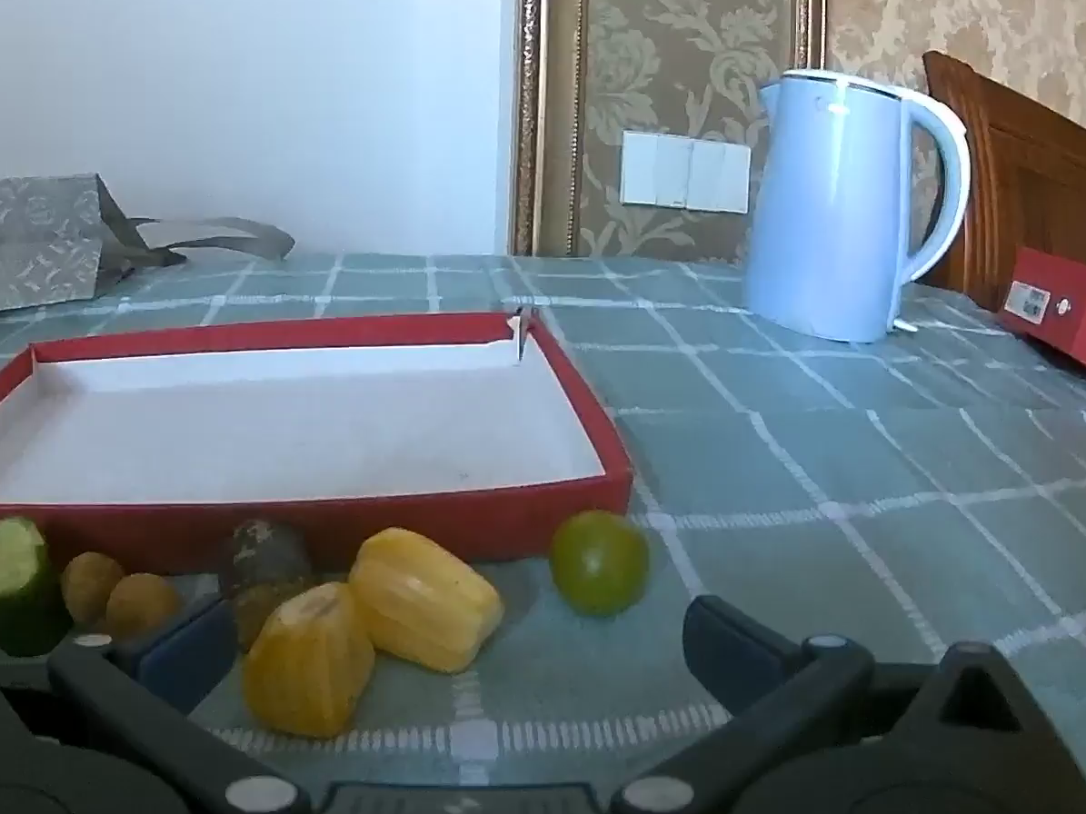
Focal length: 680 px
Q1. Would a gripper moving from the green round fruit seen at (601,561) to the pale blue kettle need to go leftward in the frame?
A1. No

Q2. After spinning the image a full circle, would the pale blue kettle lie right or left of centre?
A2. Right

Q3. If the camera's far clipping plane were pulled steadily inward, which of the pale blue kettle or the green round fruit seen at (601,561) would get clipped first?
A3. The pale blue kettle

Q4. Scanning this photo from top to bottom, which of the pale blue kettle or the green round fruit seen at (601,561) do you reach last?
A4. The green round fruit

Q5. In pixel coordinates where y counts downward from the top row, which of the pale blue kettle or the green round fruit seen at (601,561) has the larger y value?
A5. The green round fruit

